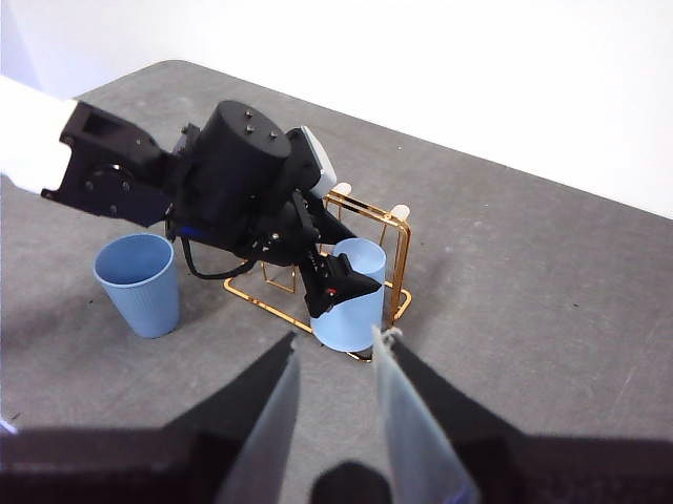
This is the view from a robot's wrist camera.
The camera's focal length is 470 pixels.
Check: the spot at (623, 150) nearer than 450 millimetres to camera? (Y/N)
N
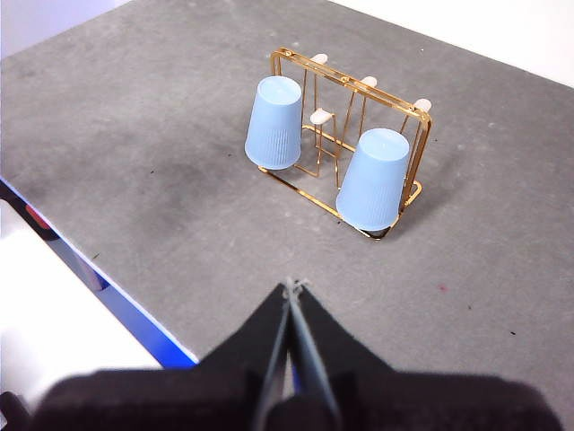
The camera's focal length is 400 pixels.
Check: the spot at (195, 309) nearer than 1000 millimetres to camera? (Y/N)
Y
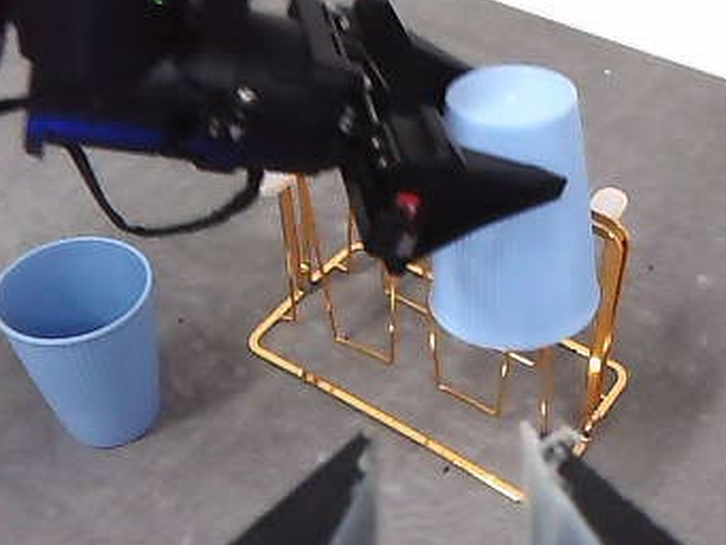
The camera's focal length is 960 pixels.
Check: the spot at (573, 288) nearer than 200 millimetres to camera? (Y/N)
N
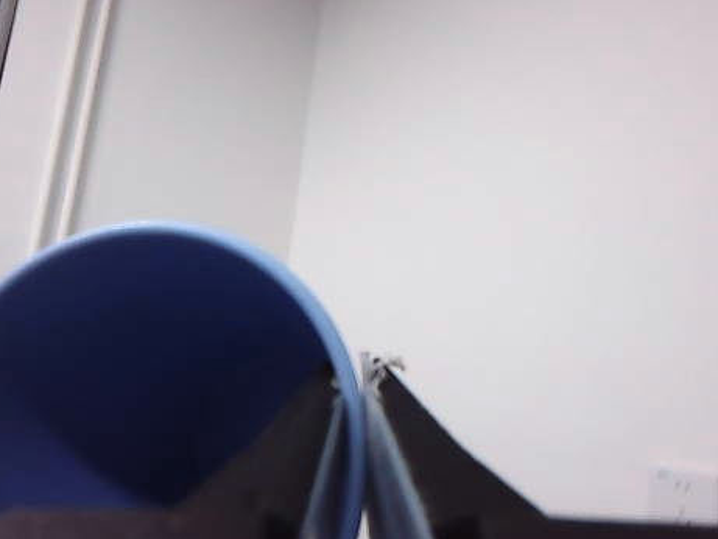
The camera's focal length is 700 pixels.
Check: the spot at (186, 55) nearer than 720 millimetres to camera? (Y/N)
N
